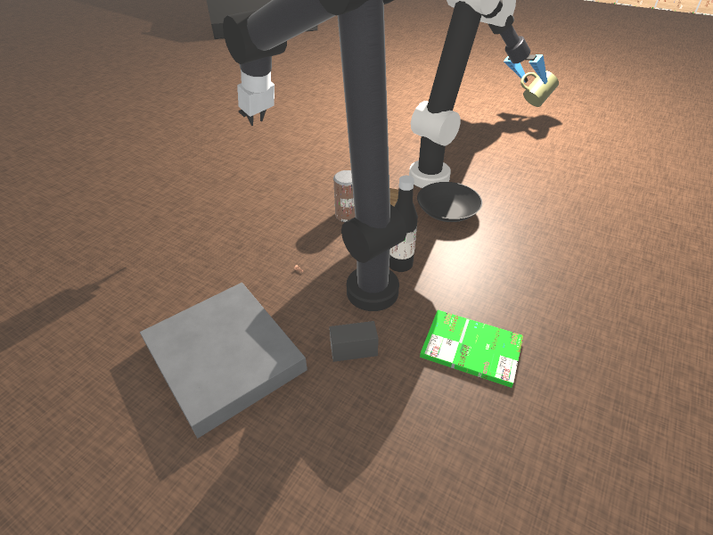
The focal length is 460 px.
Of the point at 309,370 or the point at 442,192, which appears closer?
the point at 309,370

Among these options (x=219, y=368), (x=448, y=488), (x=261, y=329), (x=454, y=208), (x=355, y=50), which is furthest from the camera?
(x=454, y=208)

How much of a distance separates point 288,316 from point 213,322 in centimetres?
15.2

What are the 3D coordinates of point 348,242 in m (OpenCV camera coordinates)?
(-0.017, -0.050, 0.902)

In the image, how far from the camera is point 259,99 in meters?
1.022

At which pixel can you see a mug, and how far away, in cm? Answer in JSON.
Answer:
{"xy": [539, 88], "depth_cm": 151.0}

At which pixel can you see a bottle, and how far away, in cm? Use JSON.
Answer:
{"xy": [407, 209], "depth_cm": 96.1}

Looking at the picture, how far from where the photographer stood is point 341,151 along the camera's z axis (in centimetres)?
148.1

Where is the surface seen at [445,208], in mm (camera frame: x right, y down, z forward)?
(240, -160, 1242)

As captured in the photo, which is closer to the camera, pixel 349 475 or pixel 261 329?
pixel 349 475

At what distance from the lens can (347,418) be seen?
0.799 metres

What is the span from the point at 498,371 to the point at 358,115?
0.520 metres

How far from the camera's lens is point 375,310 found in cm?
97.3

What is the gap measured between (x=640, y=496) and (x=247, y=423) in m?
0.634

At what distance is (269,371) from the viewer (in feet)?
2.700

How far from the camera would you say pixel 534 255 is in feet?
3.626

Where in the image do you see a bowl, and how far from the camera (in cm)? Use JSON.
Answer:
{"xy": [449, 201], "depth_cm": 126.2}

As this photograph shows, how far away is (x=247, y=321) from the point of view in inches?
35.76

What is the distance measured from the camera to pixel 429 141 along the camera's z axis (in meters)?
1.241

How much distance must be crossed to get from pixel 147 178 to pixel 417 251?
2.762ft

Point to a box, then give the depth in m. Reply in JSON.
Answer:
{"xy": [354, 341], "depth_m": 0.852}
